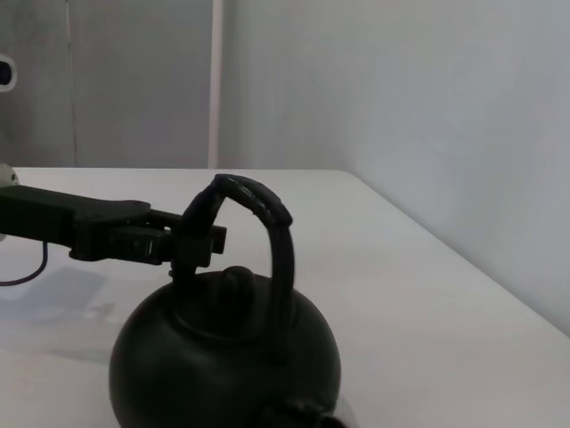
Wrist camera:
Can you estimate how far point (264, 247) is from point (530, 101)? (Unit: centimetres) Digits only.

29.0

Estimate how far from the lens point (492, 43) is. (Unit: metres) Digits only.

0.531

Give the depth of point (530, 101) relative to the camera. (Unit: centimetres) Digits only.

49.6

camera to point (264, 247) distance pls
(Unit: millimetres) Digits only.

565

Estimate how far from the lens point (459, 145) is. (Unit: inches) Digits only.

23.2

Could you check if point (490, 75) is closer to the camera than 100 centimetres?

yes

